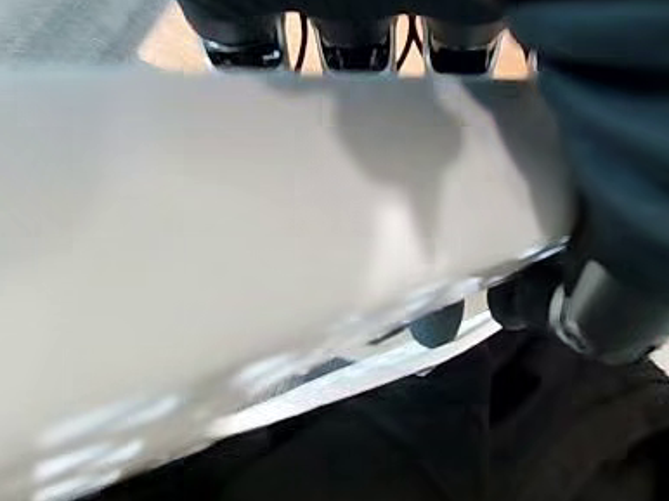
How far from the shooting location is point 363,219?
67 millimetres

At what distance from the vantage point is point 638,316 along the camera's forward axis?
0.270ft

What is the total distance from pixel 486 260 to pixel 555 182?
1.6 cm

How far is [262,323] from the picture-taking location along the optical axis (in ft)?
0.206

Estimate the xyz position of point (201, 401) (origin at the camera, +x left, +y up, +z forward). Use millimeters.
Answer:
(17, -20, 74)

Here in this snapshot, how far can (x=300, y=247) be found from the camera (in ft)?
0.209

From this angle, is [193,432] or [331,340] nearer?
[331,340]

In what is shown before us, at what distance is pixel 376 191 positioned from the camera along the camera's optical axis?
6.7 cm

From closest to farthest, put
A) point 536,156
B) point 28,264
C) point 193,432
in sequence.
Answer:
point 28,264
point 536,156
point 193,432

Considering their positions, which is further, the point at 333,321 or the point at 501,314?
the point at 501,314

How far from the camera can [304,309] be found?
64 millimetres

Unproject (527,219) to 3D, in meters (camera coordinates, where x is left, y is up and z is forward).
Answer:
(-0.028, 0.005, 0.077)

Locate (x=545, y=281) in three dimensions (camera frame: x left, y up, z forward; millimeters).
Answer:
(-45, -7, 112)

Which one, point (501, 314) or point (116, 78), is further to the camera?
point (501, 314)

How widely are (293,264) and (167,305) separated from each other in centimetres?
1.4

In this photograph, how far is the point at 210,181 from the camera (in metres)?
0.060

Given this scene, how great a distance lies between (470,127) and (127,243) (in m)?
0.043

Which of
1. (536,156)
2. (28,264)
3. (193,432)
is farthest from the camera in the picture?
(193,432)

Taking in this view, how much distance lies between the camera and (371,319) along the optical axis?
0.071 metres

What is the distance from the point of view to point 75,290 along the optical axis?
2.20 inches

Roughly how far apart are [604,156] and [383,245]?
0.097 feet
